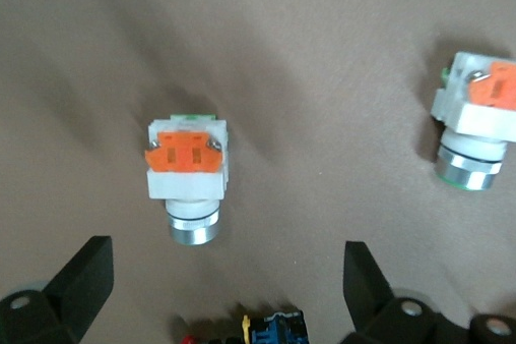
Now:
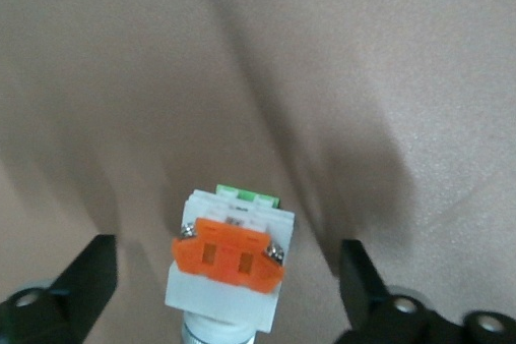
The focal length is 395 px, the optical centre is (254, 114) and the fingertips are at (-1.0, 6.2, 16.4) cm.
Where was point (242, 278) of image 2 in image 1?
[197, 166]
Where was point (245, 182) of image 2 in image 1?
[189, 109]
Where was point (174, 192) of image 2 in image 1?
[142, 128]
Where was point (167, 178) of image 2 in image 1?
[133, 119]
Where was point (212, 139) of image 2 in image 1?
[159, 83]
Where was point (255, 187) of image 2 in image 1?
[197, 111]
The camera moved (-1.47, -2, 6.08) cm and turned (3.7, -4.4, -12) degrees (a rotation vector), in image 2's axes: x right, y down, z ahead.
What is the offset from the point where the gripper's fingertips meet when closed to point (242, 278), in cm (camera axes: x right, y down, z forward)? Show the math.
Same point in image 1: (197, 166)
Lens distortion: small
Corrected for the turn = (197, 166) rotated by (-3.7, 4.4, 12) degrees = (215, 182)
Shift in y = 182 − 278 = -96 px
Pixels from centre = 182 − 114 = 68 px
Depth = (focal length × move down − pixels from centre × move ahead) / shift = (395 × (-2) − 68 × 6.08) / (-96) = (-790 − 413.44) / (-96) = -1203.44 / (-96) = 12.5 cm
Right of the camera = (x − centre x) × depth / focal length = (242 − 254) × 12.5 / 395 = -0.4 cm
Down from the camera = (y − centre y) × depth / focal length = (278 − 114) × 12.5 / 395 = 5.2 cm
Offset = (right, down, depth) − fingertips = (-0.4, 5.2, 12.5) − (-1.0, 6.2, 16.4) = (0.6, -1.0, -3.9) cm
Would closing now pinch that exact spot? maybe
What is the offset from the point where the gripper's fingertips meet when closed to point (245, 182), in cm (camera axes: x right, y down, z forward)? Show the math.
Same point in image 1: (189, 109)
Lens distortion: small
Corrected for the turn = (189, 109) rotated by (-3.7, 4.4, 12) degrees = (219, 124)
Shift in y = 124 − 182 = -58 px
Pixels from centre = 124 − 114 = 10 px
Depth = (focal length × move down − pixels from centre × move ahead) / shift = (395 × (-2) − 10 × 6.08) / (-58) = (-790 − 60.8) / (-58) = -850.8 / (-58) = 14.7 cm
Right of the camera = (x − centre x) × depth / focal length = (245 − 254) × 14.7 / 395 = -0.3 cm
Down from the camera = (y − centre y) × depth / focal length = (182 − 114) × 14.7 / 395 = 2.5 cm
Offset = (right, down, depth) − fingertips = (-0.3, 2.5, 14.7) − (-1.0, 6.2, 16.4) = (0.7, -3.7, -1.7) cm
Would closing now pinch that exact spot? no
